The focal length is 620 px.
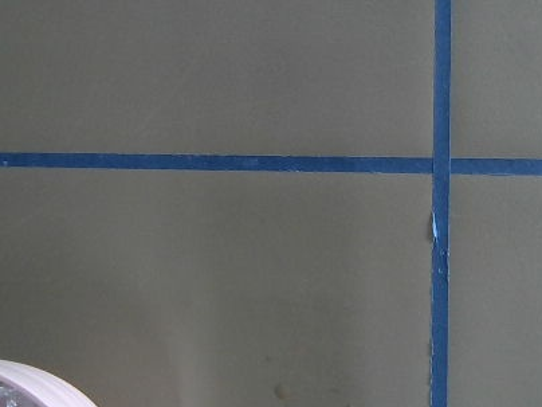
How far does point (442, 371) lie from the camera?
0.378 m

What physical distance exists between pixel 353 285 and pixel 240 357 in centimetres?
8.5

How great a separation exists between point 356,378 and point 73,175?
8.94 inches

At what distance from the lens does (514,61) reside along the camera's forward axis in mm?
374

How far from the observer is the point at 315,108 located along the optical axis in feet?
1.302

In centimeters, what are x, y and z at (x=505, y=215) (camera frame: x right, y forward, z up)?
(14.4, 37.3, -0.8)

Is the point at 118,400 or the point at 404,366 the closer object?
the point at 404,366

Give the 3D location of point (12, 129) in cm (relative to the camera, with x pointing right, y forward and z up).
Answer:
(-17.5, 43.7, 5.1)

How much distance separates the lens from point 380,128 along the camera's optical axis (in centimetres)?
38.9

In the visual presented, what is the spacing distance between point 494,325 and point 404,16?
0.660 feet

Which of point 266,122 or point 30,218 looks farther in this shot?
point 30,218

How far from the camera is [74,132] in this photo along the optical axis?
1.404 feet

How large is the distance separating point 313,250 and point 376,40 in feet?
0.461

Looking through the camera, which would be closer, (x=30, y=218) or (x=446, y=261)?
(x=446, y=261)

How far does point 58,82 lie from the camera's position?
0.431 metres

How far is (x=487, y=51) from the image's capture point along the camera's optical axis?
37.7 centimetres

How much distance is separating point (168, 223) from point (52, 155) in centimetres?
9.3

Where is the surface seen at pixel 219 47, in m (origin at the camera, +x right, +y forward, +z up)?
(-0.034, 0.410, 0.103)

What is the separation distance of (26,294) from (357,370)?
0.731 feet

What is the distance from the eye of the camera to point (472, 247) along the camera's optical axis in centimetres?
37.6

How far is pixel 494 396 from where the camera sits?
1.219ft
